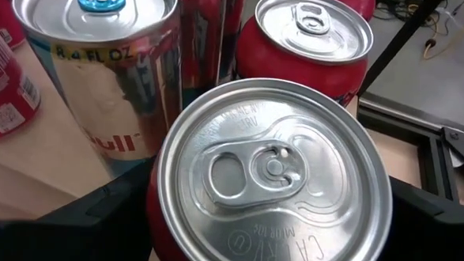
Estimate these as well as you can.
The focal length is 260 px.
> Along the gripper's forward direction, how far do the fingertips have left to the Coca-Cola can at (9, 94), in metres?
Around 0.074 m
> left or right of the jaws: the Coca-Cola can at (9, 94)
Left
